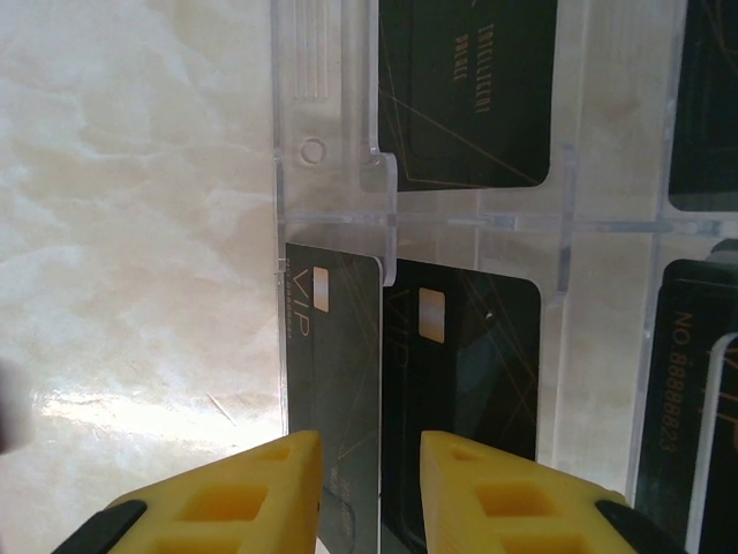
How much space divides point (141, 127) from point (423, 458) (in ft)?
0.396

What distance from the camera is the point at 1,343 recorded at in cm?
14.1

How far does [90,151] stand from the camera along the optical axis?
13.4 centimetres

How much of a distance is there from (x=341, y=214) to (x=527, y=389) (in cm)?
8.0

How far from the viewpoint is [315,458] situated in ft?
0.274

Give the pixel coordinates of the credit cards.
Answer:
(473, 381)

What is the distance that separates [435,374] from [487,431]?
0.053 ft

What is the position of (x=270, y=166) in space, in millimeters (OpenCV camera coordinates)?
(-30, -35, 137)

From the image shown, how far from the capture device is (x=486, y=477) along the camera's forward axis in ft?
0.231

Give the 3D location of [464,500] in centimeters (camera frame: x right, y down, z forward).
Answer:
(1.4, 3.1, 6.4)

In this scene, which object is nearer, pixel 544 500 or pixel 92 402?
pixel 544 500

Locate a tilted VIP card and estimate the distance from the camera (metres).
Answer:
[334, 369], 0.114 metres

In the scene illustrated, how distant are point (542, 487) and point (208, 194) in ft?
0.385

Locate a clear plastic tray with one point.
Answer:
(329,127)

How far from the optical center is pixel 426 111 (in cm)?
9.4

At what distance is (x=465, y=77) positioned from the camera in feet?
0.275

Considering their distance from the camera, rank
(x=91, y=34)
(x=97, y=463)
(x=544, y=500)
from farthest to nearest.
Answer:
(x=97, y=463) > (x=91, y=34) > (x=544, y=500)

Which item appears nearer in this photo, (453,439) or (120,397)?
(453,439)

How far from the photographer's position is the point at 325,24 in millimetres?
132

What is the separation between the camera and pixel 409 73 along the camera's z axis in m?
0.097
